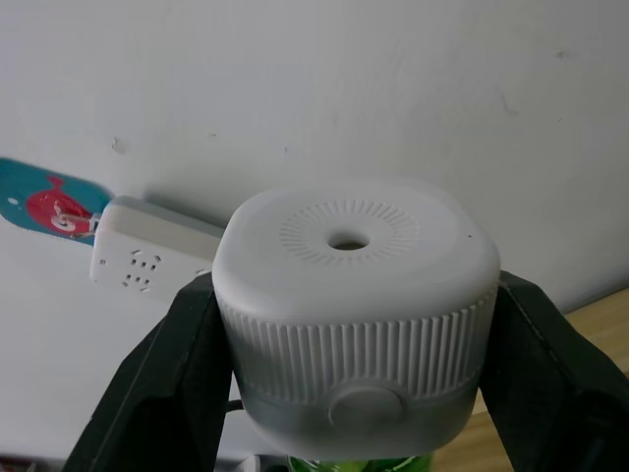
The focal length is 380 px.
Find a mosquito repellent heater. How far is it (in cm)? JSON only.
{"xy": [353, 316], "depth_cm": 6.3}
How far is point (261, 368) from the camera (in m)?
0.070
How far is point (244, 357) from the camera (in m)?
0.072
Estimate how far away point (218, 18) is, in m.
0.180
